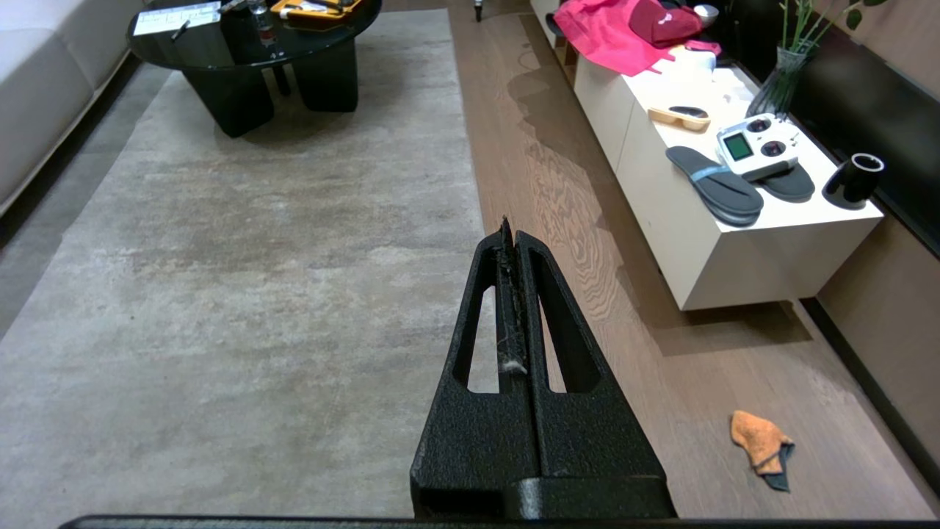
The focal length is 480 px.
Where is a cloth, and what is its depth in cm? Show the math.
Pixel: (759, 446)
Opposite edges: (750, 462), (781, 430)
Size in the image = √((781 - 750)² + (462 - 430)²) = 45 px
True size ≈ 10.2 cm
Depth = focal length · true size / size in the image = 480 · 10.2 / 45 = 108.8 cm
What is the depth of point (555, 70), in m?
2.340
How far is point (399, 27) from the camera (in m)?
2.674
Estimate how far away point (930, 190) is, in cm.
101.8
